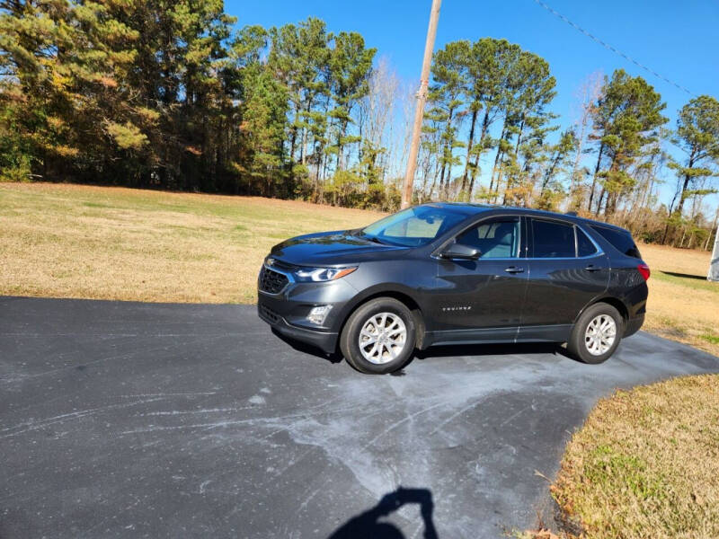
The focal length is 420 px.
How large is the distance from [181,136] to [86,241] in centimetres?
2587

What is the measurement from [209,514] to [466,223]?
3.63 metres

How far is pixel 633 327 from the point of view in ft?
18.2

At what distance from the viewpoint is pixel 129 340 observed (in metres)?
4.39

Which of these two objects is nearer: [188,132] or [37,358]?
[37,358]

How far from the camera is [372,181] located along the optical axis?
45.8m

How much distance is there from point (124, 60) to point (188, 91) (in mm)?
7523

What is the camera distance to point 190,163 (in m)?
36.1

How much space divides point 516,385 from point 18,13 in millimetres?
34554

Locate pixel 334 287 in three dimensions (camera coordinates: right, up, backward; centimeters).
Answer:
(-23, -16, -399)

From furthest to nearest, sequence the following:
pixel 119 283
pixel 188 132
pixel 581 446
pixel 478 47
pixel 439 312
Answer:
pixel 478 47
pixel 188 132
pixel 119 283
pixel 439 312
pixel 581 446

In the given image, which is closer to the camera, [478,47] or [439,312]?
[439,312]

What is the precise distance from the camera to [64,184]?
2555cm

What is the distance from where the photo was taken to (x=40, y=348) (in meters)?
3.99

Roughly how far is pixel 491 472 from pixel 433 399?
3.27 feet

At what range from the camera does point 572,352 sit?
527 centimetres

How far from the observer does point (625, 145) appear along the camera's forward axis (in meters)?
42.5

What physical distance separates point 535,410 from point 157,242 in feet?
32.3

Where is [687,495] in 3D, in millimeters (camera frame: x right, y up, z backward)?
(2148, -1478, -2773)

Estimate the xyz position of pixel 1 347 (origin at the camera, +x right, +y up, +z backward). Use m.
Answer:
(-3.32, -0.72, -3.93)

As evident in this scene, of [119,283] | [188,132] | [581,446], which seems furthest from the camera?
[188,132]

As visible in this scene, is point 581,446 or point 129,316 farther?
point 129,316

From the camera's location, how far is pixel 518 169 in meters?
43.7
